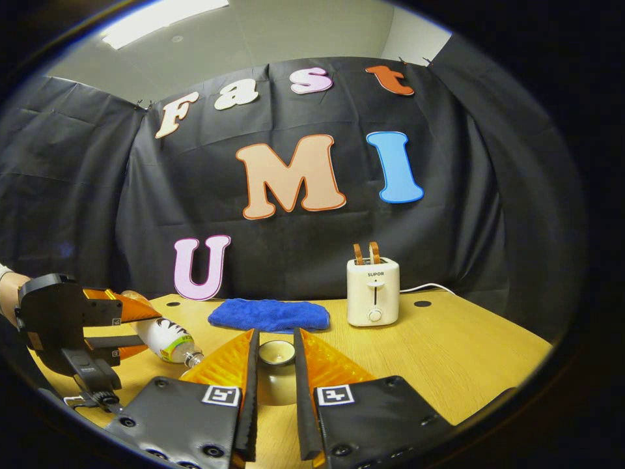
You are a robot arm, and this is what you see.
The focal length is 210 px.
### What's the distance to pixel (243, 152) from the camera position?
Options: 756mm | 382mm
756mm

### From where this photo was taken, how far away is pixel (288, 127)?
Options: 1342mm | 753mm | 422mm | 237mm
753mm

### How far back from the lens is pixel (267, 191)?
Options: 1448mm | 746mm
746mm

### Tell me: pixel (418, 286) or pixel (120, 251), which is nearer the camera?
Options: pixel (418, 286) | pixel (120, 251)
pixel (418, 286)

